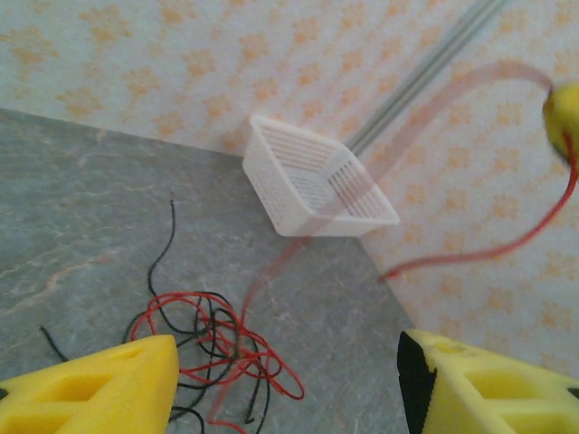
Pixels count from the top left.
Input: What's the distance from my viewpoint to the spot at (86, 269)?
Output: 401 mm
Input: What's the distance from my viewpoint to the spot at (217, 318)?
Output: 467 mm
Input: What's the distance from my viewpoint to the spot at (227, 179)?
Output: 690 mm
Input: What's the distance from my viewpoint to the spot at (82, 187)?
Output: 470 mm
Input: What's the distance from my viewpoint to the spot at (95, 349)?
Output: 354 mm
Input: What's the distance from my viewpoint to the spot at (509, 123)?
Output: 709 mm
